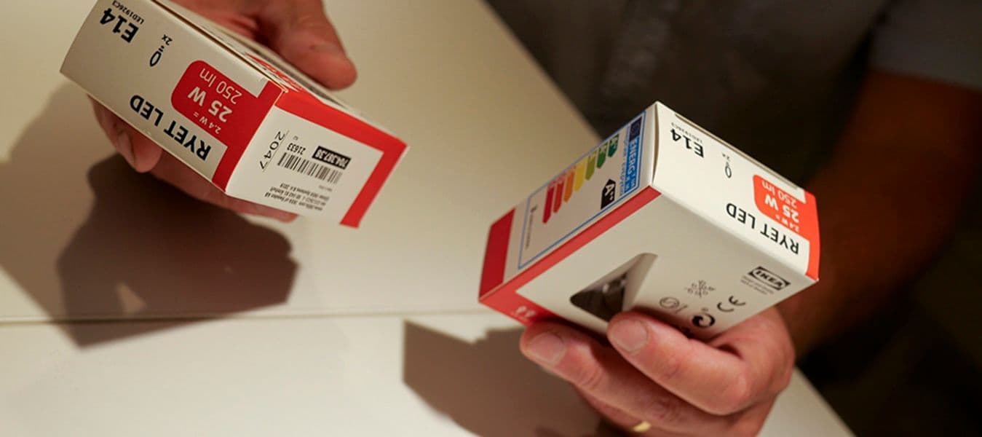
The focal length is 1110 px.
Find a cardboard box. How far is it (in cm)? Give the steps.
Pixel: (653, 233)
Endpoints: (485, 253), (815, 218)
Size in pixels = sqrt((815 - 485)^2 + (253 - 218)^2) = 332 px
True size ≈ 10.5 cm
Depth = focal length * true size / size in pixels = 1110 * 10.5 / 332 = 35.1 cm
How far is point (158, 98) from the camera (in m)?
0.34
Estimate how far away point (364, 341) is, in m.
0.41
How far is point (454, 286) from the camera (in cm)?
45.9
